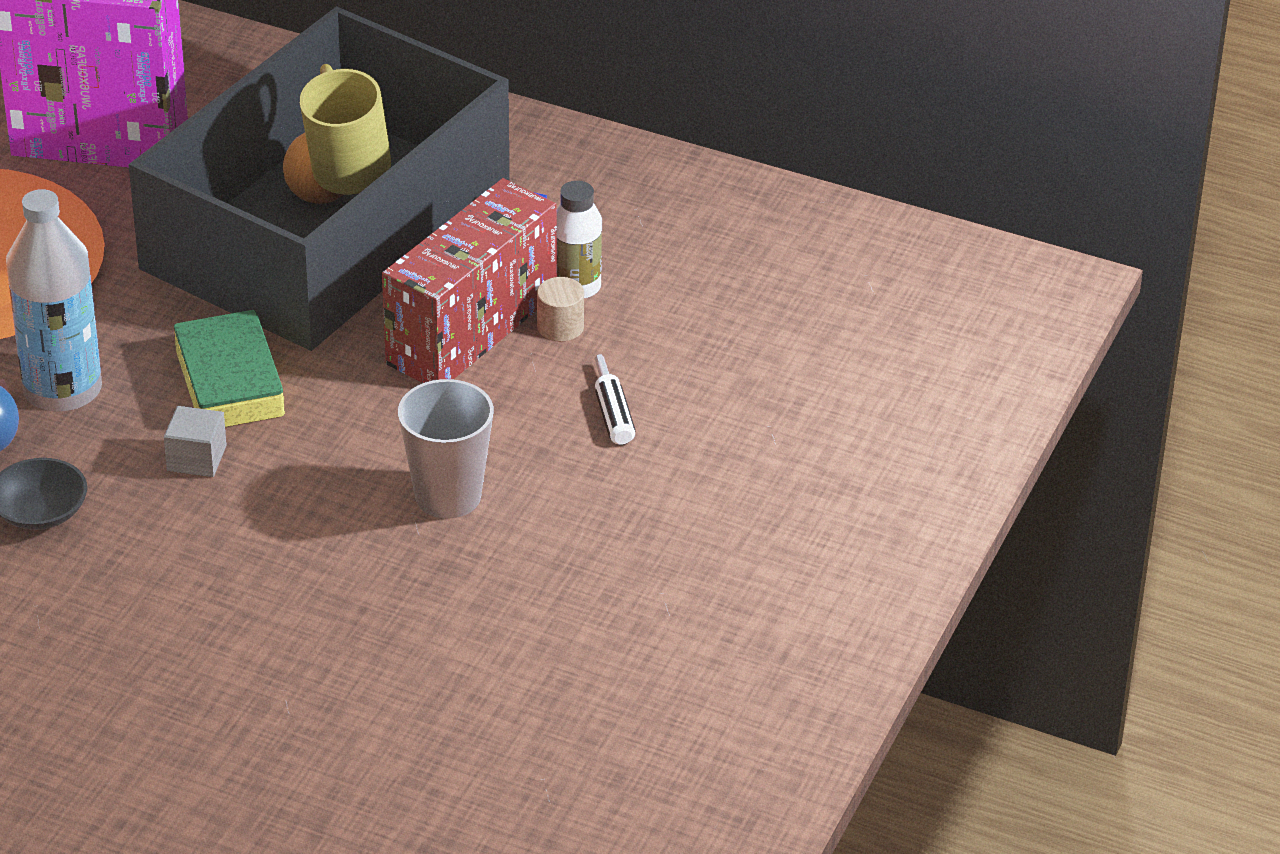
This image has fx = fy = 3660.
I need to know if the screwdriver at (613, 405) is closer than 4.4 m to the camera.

yep

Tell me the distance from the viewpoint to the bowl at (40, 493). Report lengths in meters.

3.11

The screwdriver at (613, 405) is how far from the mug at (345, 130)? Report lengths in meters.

0.35

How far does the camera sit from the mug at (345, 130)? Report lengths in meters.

3.26

